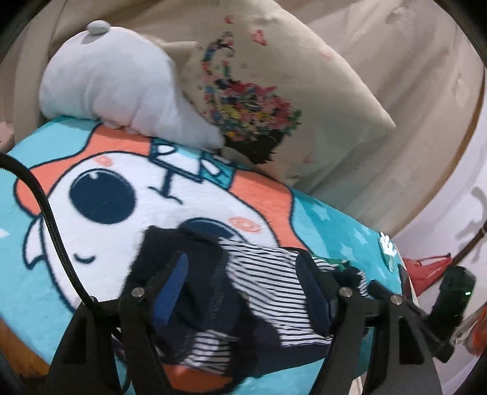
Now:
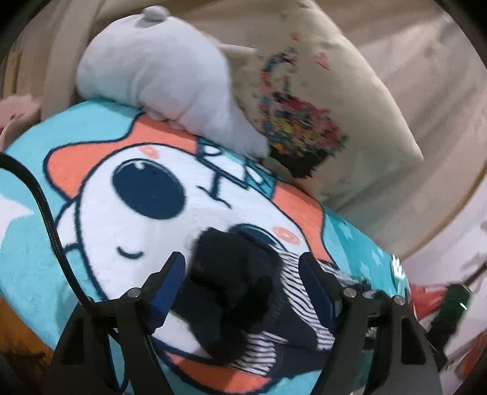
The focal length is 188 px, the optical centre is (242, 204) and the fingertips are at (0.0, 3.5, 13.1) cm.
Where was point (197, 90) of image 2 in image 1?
[141, 93]
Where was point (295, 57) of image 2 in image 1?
[231, 40]
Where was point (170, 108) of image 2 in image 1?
[121, 115]
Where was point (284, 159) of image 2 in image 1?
[239, 146]
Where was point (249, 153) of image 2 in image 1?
[204, 146]
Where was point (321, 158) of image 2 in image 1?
[277, 139]
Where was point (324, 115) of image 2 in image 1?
[271, 93]
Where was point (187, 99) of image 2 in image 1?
[133, 103]
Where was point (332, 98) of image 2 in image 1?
[276, 74]
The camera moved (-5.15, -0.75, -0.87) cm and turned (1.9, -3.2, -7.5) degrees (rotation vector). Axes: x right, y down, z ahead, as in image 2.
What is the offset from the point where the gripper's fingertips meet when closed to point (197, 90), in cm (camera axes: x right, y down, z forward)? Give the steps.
Same point in image 1: (141, 93)
Lens distortion: too large to triangulate
Depth by eye ≈ 24.5 cm
Right of the camera ≈ -6.9 cm
Down from the camera ≈ -17.5 cm
Offset = (right, down, depth) - fingertips = (-6.9, -17.5, 24.5) - (0.0, 3.5, 13.1) = (-6.9, -21.0, 11.4) cm
Between the fingers? no
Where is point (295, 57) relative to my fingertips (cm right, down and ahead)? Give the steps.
Same point in image 1: (231, 40)
Lens distortion: too large to triangulate
Depth by eye ≈ 20.0 cm
Right of the camera ≈ 7.6 cm
Down from the camera ≈ -21.2 cm
Offset = (right, down, depth) - fingertips = (7.6, -21.2, 20.0) - (0.0, 3.5, 13.1) = (7.6, -24.7, 6.9) cm
Between the fingers? no
